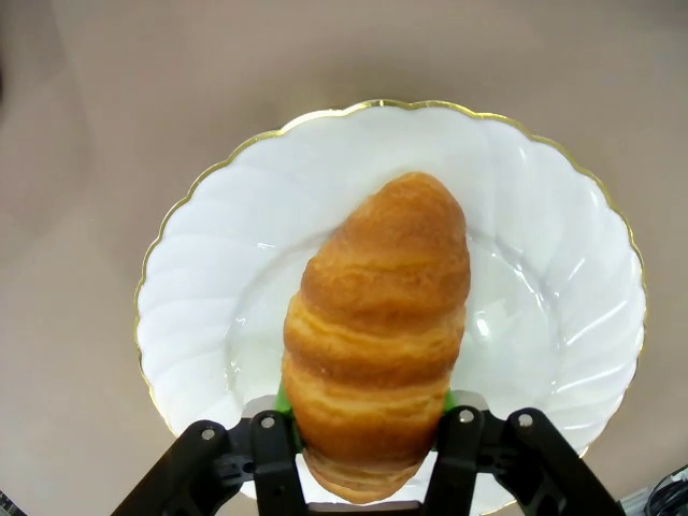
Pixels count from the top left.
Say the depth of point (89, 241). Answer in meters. The camera is 0.146 metres from point (89, 241).
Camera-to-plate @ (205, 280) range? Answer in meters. 0.137 metres or so.
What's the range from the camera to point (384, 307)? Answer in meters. Close to 0.102 metres.
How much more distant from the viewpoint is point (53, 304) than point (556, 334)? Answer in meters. Estimated 0.027 metres.
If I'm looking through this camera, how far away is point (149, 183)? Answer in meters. It's 0.134 metres away.
